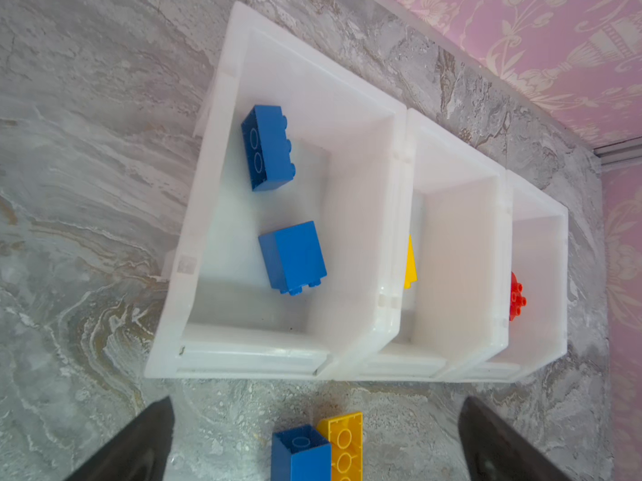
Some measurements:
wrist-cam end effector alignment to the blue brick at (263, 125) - 1.4 inches to the left, then 2.4 inches up.
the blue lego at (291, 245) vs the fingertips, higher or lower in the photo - Higher.
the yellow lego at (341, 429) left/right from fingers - 0.8 inches to the right.
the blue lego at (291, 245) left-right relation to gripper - Left.
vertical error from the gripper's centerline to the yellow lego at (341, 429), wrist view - 5.2 inches down.
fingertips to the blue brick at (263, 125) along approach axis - 5.9 inches.
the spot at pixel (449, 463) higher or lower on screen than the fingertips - Lower.
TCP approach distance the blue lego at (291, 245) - 4.6 inches.
